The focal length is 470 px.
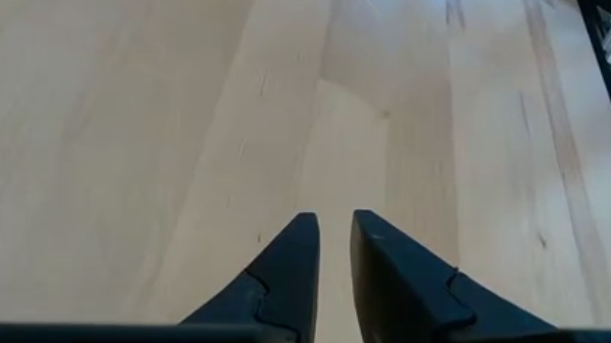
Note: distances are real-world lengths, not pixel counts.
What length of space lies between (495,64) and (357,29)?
0.422 feet

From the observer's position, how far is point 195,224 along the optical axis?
185 millimetres

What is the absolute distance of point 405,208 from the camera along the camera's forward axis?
245mm

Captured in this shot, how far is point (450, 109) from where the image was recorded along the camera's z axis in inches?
11.98

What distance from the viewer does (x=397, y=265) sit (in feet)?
0.252

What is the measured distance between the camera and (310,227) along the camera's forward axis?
0.311 feet

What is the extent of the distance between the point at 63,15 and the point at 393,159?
0.176m

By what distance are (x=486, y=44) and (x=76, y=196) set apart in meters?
0.321

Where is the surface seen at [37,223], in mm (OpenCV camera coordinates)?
(-92, 18, 157)

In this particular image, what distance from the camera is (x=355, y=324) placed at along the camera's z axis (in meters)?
0.199

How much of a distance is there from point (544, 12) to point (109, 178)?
1.448 ft

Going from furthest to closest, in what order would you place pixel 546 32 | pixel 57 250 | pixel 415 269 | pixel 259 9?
pixel 546 32 → pixel 259 9 → pixel 57 250 → pixel 415 269

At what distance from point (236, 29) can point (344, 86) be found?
67 millimetres

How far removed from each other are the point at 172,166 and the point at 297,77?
0.301 ft

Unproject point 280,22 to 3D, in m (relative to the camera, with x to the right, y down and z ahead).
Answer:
(-0.015, -0.085, 0.265)

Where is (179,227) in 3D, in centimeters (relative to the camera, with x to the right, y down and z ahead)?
(-4.9, 2.2, 18.1)

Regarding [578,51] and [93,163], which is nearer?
[93,163]

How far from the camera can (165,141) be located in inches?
7.70

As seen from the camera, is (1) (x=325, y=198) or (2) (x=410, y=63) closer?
(1) (x=325, y=198)

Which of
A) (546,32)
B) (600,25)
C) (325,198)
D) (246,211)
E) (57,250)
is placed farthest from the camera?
(600,25)

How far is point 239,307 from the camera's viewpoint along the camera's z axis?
6.3 centimetres

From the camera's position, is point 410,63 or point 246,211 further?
point 410,63

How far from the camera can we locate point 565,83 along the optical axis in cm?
40.1
